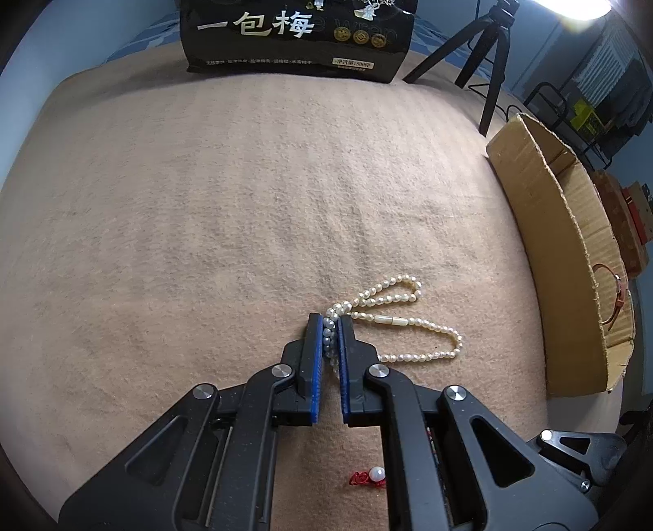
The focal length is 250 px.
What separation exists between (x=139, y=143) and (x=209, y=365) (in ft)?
0.57

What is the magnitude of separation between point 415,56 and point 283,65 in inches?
10.19

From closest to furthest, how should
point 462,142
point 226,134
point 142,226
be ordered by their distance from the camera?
1. point 142,226
2. point 226,134
3. point 462,142

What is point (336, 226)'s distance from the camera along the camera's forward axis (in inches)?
5.70

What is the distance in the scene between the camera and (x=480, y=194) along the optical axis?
18.5cm

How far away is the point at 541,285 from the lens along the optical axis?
15.0 centimetres

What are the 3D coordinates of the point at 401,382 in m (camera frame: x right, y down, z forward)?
(0.024, 0.041, 0.073)

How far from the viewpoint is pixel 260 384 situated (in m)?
0.07

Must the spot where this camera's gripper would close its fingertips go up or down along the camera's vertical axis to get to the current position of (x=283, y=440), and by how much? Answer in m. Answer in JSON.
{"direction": "down", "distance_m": 0.053}

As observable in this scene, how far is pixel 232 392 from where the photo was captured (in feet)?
0.23

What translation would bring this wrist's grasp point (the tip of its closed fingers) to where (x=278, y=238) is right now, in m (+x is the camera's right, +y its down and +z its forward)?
(-0.026, -0.045, 0.005)

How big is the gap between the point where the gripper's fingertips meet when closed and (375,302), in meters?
0.03

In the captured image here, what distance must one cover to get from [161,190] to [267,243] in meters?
0.08

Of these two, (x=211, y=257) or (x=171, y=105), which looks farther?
(x=171, y=105)

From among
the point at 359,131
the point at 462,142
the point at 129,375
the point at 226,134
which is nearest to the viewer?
the point at 129,375

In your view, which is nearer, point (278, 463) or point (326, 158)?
point (278, 463)

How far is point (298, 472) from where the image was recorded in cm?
9.0

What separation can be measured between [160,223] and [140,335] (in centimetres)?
6.6

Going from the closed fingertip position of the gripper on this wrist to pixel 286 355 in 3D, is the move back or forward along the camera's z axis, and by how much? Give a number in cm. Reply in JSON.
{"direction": "back", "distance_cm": 3.8}

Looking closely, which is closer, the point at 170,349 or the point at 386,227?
the point at 170,349

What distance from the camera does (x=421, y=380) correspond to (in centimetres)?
11.8

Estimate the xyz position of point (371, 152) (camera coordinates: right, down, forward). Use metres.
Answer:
(0.033, -0.078, 0.175)

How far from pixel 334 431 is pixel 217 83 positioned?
288 millimetres

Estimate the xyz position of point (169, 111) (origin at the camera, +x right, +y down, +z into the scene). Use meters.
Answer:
(-0.138, -0.128, 0.160)

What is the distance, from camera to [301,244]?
137mm

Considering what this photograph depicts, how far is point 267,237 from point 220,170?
0.194 ft

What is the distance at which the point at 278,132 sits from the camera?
16.7 centimetres
